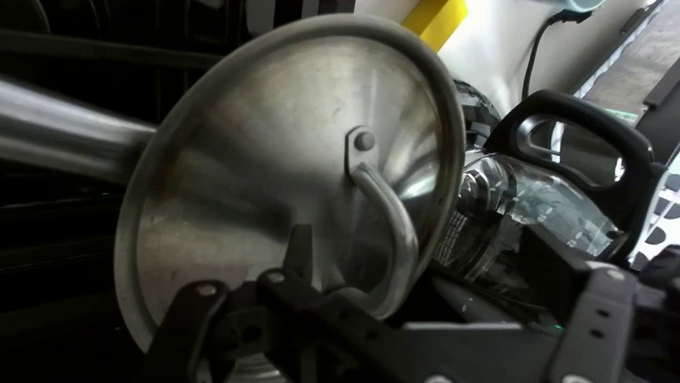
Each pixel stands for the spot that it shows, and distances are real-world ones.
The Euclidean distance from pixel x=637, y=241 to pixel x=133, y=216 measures 30.5 cm.
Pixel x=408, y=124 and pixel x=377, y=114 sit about 2.7 cm from each other.
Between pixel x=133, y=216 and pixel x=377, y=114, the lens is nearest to pixel x=133, y=216.
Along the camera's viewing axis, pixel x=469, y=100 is 37.0 cm out.
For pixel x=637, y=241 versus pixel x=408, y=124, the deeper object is pixel x=637, y=241.
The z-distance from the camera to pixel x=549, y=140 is 47.6 cm.
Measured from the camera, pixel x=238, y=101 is 13.9 cm away.
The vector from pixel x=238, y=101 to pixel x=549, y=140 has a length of 44.6 cm.
